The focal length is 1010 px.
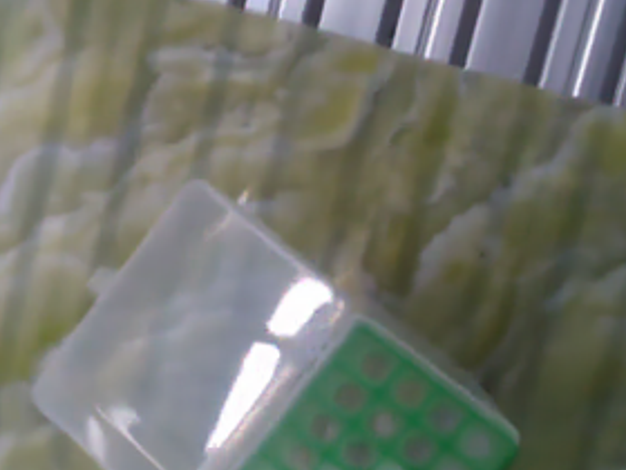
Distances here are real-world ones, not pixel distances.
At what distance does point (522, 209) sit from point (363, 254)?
8.6cm

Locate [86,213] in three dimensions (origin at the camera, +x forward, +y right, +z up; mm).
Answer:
(539, -121, 11)

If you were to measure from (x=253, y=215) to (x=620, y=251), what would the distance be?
0.632 ft

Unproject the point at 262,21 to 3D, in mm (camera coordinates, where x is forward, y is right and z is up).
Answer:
(528, -26, 110)

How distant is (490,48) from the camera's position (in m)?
0.526

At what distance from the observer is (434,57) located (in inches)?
20.76

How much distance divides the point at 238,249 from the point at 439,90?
134 millimetres

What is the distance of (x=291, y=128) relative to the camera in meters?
0.531

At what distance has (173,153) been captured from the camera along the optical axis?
0.535m

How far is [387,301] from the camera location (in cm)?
53.4

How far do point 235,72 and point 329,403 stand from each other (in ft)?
0.670

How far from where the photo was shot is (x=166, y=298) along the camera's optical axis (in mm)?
538

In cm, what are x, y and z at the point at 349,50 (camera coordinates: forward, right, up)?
(52.7, 1.9, 9.5)

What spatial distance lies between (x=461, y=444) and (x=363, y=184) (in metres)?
0.172

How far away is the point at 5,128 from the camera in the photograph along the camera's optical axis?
539 mm

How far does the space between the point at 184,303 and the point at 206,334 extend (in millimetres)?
21

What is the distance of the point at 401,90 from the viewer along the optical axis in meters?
0.527

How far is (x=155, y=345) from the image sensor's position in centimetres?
54.0
